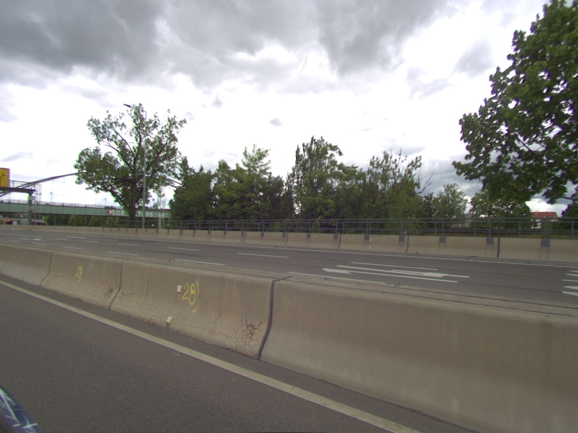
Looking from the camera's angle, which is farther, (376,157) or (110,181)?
(110,181)

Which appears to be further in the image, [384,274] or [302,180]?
[302,180]

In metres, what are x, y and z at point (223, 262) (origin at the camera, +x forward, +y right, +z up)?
(13.35, -2.43, -1.65)

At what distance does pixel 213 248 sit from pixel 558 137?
19.6m

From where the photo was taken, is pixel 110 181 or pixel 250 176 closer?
pixel 250 176

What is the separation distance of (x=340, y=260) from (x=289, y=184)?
15.0 m

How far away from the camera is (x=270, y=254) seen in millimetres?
16182

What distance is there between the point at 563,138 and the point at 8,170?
199 feet

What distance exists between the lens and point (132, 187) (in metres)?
46.0

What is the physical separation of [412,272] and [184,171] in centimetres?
2689

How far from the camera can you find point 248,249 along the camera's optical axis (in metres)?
19.6

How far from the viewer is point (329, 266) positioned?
1182 cm

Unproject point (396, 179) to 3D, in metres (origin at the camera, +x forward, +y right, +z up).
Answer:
(24.48, 7.26, 2.44)

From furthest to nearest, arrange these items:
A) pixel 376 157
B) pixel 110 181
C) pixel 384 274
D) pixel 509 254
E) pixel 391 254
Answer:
1. pixel 110 181
2. pixel 376 157
3. pixel 391 254
4. pixel 509 254
5. pixel 384 274

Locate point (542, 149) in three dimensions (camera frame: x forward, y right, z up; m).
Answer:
(20.08, 14.07, 3.62)

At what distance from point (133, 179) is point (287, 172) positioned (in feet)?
82.9

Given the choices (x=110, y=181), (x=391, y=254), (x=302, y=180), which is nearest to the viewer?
(x=391, y=254)

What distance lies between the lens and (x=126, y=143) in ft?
148

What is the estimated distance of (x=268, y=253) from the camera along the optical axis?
56.3 ft

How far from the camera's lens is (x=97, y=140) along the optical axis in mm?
46593

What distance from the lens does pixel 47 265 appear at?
27.7ft

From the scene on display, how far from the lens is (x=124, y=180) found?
149 ft

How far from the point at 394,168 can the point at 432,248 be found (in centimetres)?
1411
